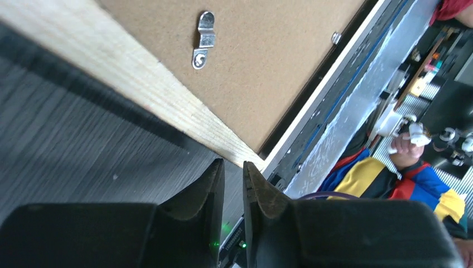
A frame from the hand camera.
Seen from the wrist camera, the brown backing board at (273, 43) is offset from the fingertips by 2.5 cm right.
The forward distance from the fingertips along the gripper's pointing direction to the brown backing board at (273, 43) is 5.2 cm.
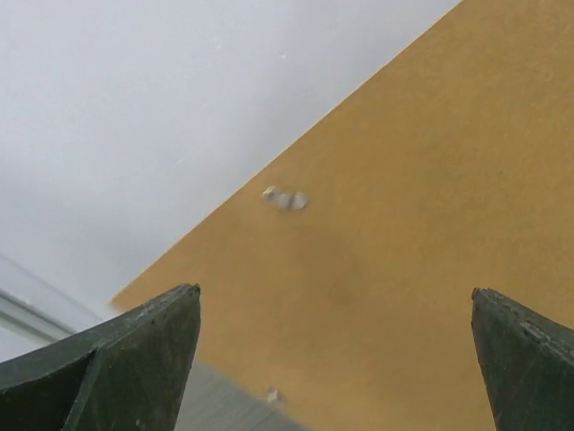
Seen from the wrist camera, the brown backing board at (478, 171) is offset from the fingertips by 7.5 cm right.
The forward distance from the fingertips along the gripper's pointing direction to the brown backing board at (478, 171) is 10.0 cm.
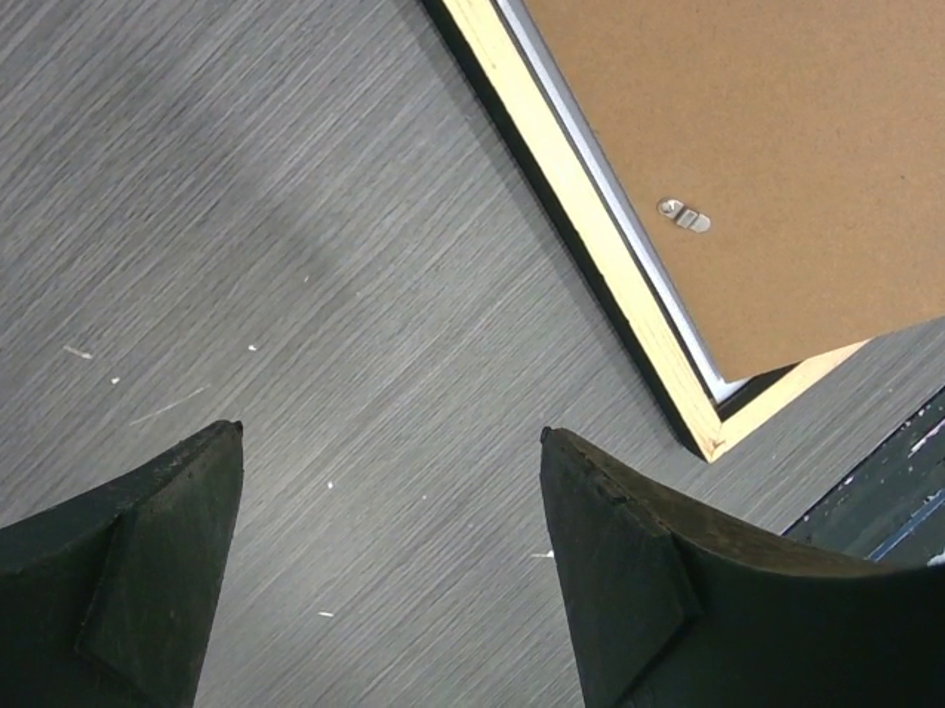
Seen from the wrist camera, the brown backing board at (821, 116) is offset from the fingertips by 14.9 cm right.
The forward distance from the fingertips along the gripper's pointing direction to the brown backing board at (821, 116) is 12.3 cm.
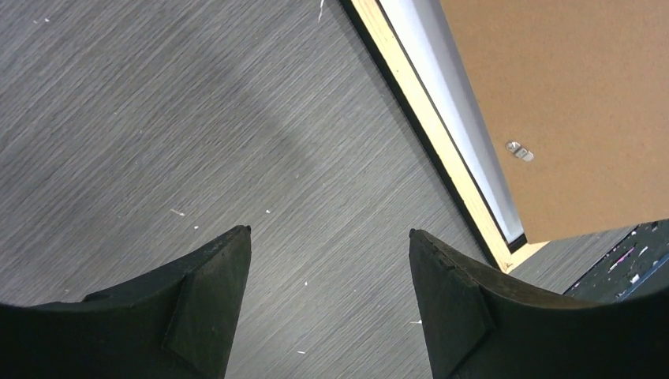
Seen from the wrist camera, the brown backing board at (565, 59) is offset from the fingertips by 15.0 cm right.
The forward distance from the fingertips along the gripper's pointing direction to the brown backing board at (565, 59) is 12.0 cm.
